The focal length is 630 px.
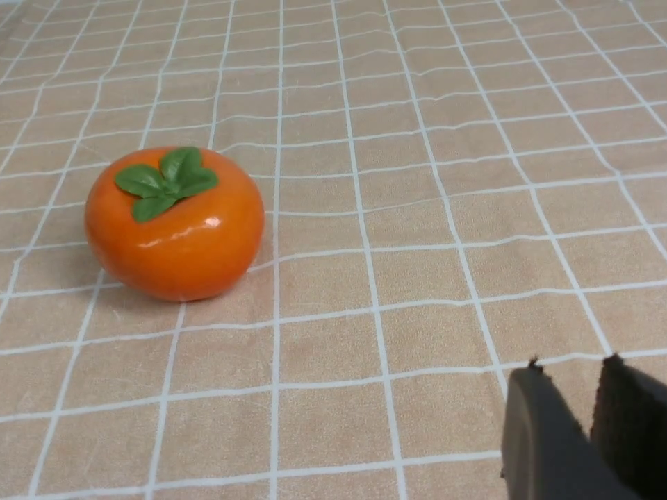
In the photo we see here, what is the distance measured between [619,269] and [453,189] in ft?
0.33

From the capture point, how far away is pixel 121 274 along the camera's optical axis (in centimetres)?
29.5

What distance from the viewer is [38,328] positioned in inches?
12.49

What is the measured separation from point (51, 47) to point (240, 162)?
304 mm

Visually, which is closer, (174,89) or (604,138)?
(604,138)

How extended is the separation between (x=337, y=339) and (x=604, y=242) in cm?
14.6

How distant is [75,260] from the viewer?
1.166ft

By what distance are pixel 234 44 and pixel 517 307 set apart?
37.9 centimetres

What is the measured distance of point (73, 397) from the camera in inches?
11.11

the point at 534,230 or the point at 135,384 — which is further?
the point at 534,230

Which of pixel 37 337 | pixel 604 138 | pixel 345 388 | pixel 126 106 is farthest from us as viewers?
pixel 126 106

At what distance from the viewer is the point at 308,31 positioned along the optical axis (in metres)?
0.56

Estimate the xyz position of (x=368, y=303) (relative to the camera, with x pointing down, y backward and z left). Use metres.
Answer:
(0.026, -0.306, -0.017)

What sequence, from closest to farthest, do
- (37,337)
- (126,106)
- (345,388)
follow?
1. (345,388)
2. (37,337)
3. (126,106)

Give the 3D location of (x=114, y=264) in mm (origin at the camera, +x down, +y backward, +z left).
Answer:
(7, -292, 101)

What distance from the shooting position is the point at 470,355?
0.28 meters

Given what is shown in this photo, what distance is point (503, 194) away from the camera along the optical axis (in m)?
0.36

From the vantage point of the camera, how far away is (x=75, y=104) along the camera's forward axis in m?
0.50

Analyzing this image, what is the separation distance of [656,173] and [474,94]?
0.454 ft

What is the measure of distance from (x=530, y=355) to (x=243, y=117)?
0.911 feet

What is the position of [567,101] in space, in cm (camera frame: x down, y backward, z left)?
(-10.0, -43.0, -15.7)

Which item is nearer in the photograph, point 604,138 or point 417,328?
point 417,328

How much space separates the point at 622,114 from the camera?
41.0 cm
